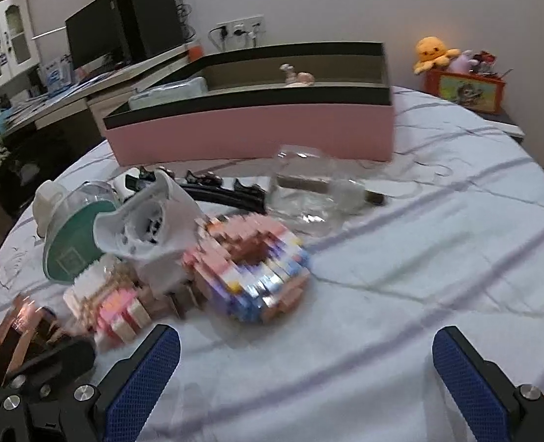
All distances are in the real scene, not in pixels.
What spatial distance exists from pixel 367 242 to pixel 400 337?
5.6 cm

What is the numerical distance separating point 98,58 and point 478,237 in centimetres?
198.9

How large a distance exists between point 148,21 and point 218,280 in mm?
1365

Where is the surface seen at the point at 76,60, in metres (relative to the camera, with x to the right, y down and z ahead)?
(-1.176, -0.963, 1.329)

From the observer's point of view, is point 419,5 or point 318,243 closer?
point 318,243

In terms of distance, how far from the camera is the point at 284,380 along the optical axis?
106 mm

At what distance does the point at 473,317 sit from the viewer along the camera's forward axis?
106mm

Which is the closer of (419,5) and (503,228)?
(503,228)

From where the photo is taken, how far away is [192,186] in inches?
7.60

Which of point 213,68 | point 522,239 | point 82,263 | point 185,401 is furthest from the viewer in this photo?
point 213,68

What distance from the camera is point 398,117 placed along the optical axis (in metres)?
0.27

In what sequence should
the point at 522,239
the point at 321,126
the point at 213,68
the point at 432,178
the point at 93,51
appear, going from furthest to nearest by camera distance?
the point at 93,51 → the point at 213,68 → the point at 321,126 → the point at 432,178 → the point at 522,239

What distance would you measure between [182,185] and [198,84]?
0.445ft

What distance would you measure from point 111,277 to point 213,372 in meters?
0.07

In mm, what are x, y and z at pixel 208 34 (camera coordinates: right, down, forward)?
(-332, -918, 1263)

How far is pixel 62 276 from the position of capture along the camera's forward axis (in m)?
0.15

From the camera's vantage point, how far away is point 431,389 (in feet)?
0.29

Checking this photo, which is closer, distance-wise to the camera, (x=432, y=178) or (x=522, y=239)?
(x=522, y=239)

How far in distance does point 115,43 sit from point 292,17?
3.016 ft

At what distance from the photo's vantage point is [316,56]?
1.218 ft

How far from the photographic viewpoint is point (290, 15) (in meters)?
1.12

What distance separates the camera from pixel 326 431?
0.285 feet

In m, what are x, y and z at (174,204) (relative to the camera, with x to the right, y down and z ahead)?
(-0.049, -0.009, 0.146)
